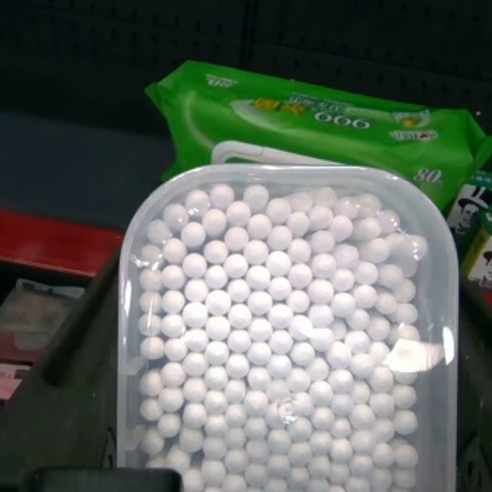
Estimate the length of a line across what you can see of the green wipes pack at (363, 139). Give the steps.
Real size ≈ 19.4 cm
Endpoints: (166, 118), (489, 154)
Size in pixels = √((489 - 166)² + (154 - 118)²) = 325 px
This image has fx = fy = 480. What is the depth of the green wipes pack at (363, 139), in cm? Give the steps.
Depth = focal length × real size / size in pixels = 480 × 19.4 / 325 = 28.7 cm
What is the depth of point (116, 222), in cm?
35.9
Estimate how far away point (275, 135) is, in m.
0.283
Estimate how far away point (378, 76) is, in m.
0.554
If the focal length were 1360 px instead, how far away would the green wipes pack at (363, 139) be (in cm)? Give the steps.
Depth = focal length × real size / size in pixels = 1360 × 19.4 / 325 = 81.2 cm
